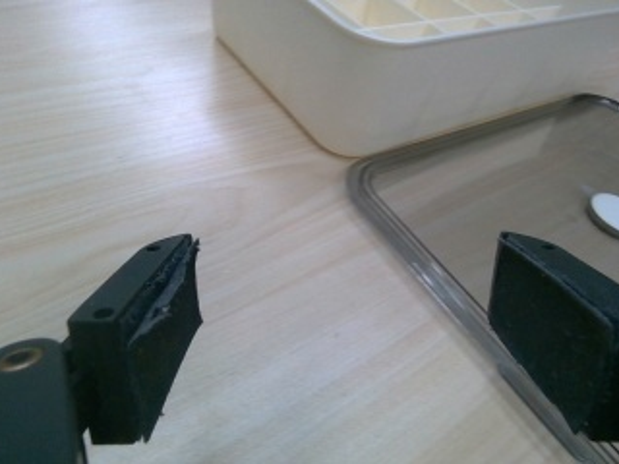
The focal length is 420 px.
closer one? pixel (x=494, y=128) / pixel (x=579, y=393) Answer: pixel (x=579, y=393)
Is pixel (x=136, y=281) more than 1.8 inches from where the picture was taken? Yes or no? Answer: yes
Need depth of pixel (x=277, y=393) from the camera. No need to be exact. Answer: 6 inches
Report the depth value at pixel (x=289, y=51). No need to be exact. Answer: 9 inches
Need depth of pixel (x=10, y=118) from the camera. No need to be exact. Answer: 9 inches
